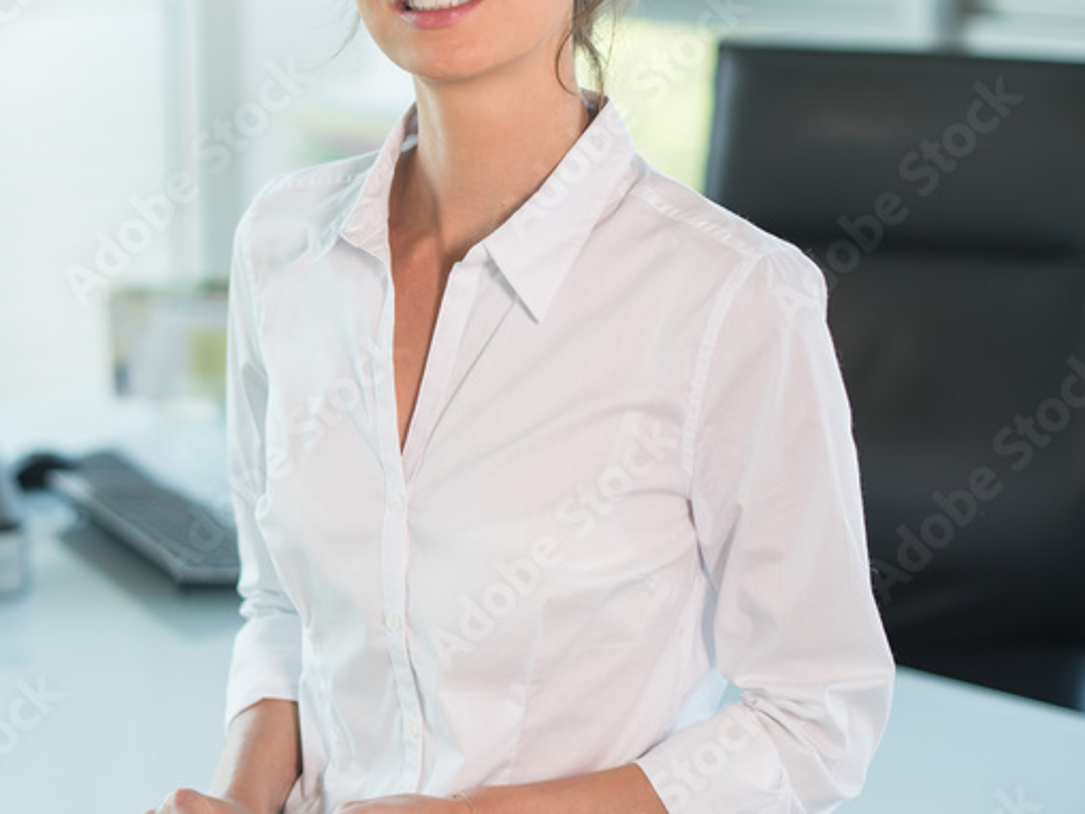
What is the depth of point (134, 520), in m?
1.978
